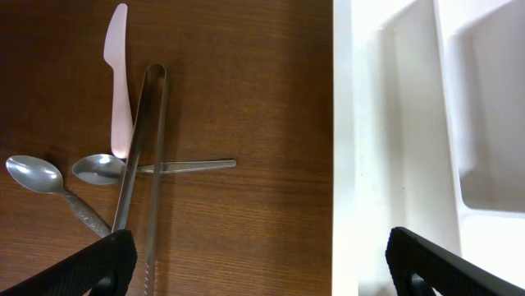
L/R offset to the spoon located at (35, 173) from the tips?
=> 19.5 centimeters left.
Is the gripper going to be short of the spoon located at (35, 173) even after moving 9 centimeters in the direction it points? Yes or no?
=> Yes.
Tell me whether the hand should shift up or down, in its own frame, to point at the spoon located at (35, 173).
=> Down.
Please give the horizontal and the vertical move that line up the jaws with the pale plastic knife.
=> 15.6 centimeters left, 5.6 centimeters up.
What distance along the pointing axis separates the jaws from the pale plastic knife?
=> Roughly 23.3 centimeters.
